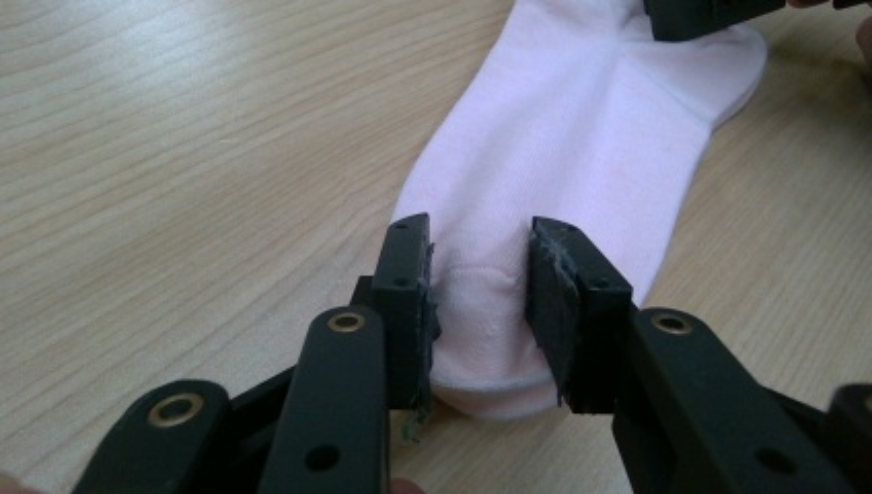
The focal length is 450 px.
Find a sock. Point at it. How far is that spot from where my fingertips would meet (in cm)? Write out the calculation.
Where the fingertips would meet: at (474, 276), depth ≈ 11.4 cm
Sock: at (570, 138), depth ≈ 13.1 cm
Forward = object depth − fingertip depth = 13.1 − 11.4 = 1.7 cm
Right of the fingertips ≈ 3.0 cm
Down from the fingertips ≈ -3.9 cm
Straight-line distance = √(forward² + right² + down²) = √(1.7² + 3.0² + (-3.9)²) = 5.2 cm
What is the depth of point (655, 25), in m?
0.168
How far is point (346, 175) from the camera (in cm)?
12.7
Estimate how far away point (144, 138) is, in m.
0.120
